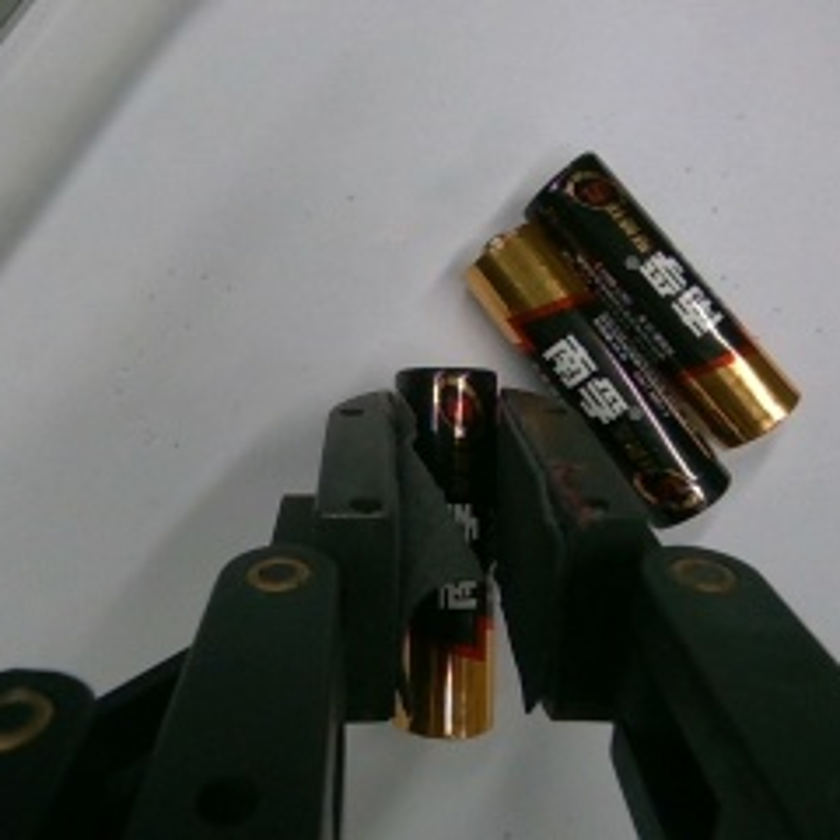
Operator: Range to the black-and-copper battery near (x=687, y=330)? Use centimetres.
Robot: Approximately 11.0 centimetres
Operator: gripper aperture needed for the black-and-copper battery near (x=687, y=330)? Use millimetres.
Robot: Approximately 12 millimetres
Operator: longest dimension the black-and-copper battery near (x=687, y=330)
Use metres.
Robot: Approximately 0.048 metres
